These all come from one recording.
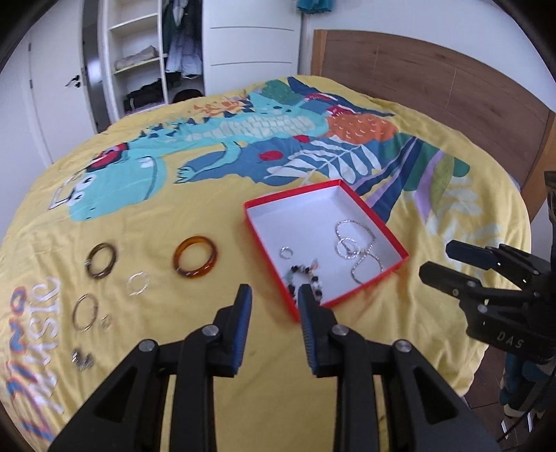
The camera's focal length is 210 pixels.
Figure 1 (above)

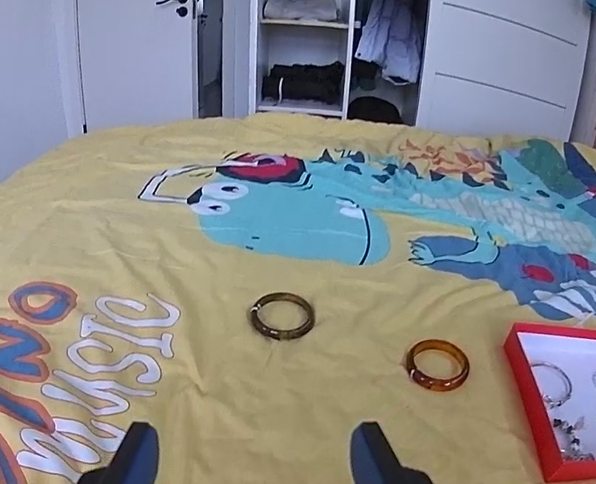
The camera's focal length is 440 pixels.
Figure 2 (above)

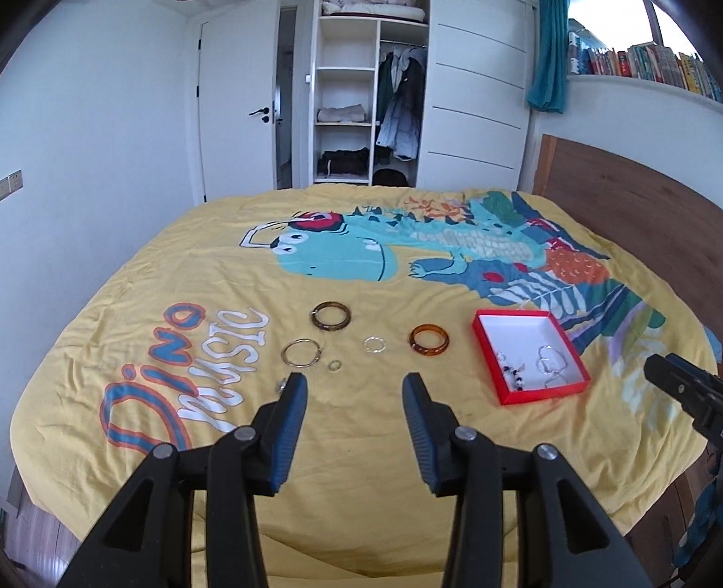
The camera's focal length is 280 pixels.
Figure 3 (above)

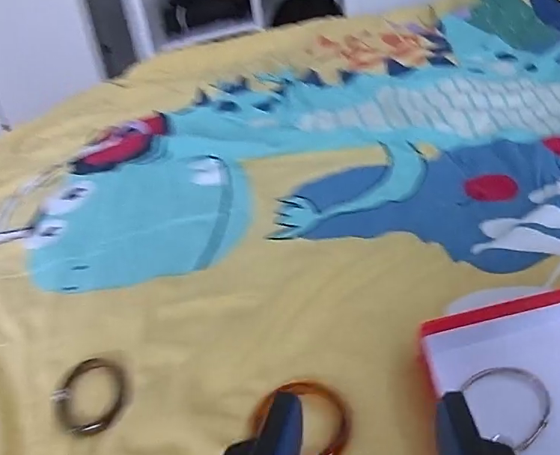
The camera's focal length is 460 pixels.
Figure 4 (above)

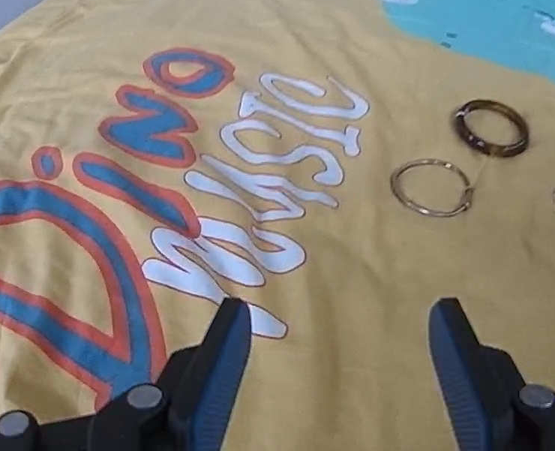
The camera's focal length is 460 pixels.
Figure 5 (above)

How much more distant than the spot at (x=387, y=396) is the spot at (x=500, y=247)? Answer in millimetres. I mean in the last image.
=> Approx. 73 mm
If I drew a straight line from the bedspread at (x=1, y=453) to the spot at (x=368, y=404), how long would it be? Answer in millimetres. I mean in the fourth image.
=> Approx. 347 mm
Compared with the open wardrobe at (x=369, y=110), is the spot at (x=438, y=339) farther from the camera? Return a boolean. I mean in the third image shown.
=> False
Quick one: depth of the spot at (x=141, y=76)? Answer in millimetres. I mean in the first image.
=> Approx. 1072 mm
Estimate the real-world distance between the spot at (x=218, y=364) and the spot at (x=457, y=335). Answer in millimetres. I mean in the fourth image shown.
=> Approx. 194 mm
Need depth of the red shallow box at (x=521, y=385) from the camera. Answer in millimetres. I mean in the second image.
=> Approx. 431 mm
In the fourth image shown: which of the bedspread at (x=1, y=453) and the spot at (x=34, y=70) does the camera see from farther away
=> The spot at (x=34, y=70)
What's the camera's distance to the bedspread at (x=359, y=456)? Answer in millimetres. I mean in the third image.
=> Approx. 322 mm
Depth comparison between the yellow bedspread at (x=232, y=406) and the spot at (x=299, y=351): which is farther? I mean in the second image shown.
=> The spot at (x=299, y=351)
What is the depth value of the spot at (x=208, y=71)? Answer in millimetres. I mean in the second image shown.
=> Approx. 1963 mm
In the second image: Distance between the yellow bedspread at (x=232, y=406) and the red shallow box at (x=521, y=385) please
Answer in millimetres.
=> Approx. 325 mm
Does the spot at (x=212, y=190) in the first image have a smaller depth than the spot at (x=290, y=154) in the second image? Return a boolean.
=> True
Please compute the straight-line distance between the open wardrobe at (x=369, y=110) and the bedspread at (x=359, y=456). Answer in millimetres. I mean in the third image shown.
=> Approx. 1888 mm
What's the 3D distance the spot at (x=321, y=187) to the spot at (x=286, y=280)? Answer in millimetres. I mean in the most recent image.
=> Approx. 93 mm
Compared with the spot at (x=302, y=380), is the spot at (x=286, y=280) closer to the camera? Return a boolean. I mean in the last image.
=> False
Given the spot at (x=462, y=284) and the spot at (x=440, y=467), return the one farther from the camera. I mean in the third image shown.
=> The spot at (x=462, y=284)
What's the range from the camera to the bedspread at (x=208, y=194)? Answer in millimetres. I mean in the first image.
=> Approx. 410 mm
